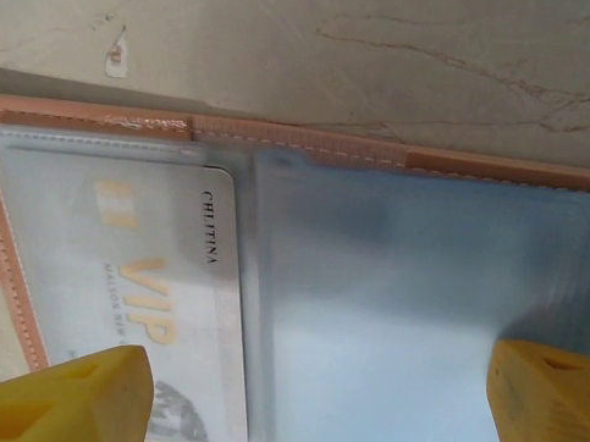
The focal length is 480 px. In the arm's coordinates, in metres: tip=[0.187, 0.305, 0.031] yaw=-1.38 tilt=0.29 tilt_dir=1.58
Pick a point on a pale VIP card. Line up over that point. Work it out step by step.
Pale VIP card: at (127, 242)
Where the gripper would land: (336, 323)
Offset right in the image ≈ -0.050 m
Offset up in the image ≈ 0.013 m
Image right, in the arm's axes = (cos(yaw), sin(yaw)) = (cos(-1.38), sin(-1.38)) = (0.190, -0.982)
Image up, in the arm's axes = (-sin(yaw), cos(yaw)) = (0.982, 0.190)
Move = offset right × image right + offset up × image up = -0.050 × (0.190, -0.982) + 0.013 × (0.982, 0.190) = (0.003, 0.052) m
Target = tip + move = (0.187, 0.305) + (0.003, 0.052) = (0.190, 0.357) m
Length of the move = √(0.003² + 0.052²) = 0.052 m
Already lined up (within 0.02 m)? 0.052 ≥ 0.02, so no
